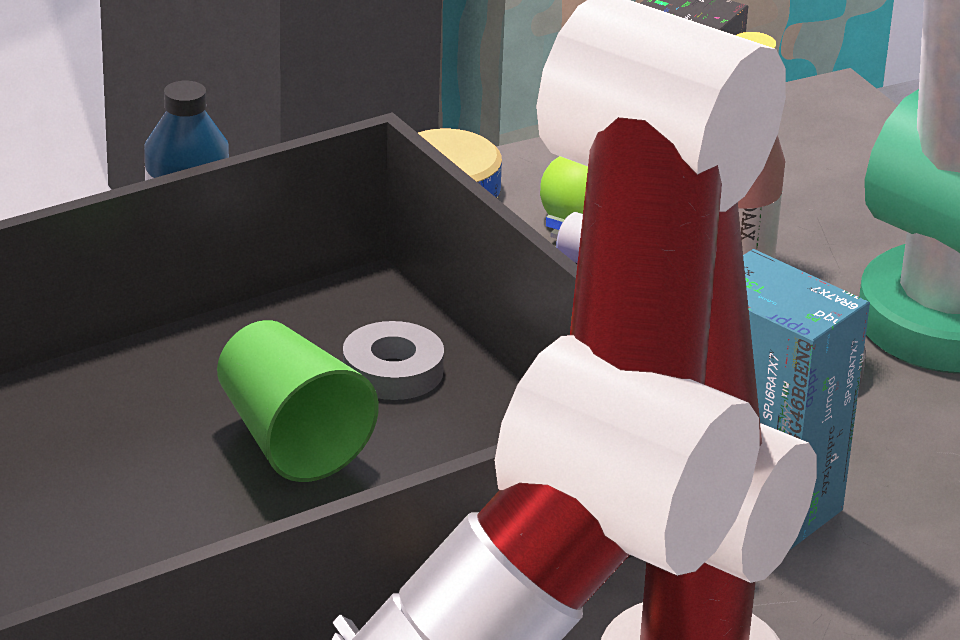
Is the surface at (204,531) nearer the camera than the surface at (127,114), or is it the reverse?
surface at (204,531)
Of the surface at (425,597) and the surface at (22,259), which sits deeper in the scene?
surface at (22,259)
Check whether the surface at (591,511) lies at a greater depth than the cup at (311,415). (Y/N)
N
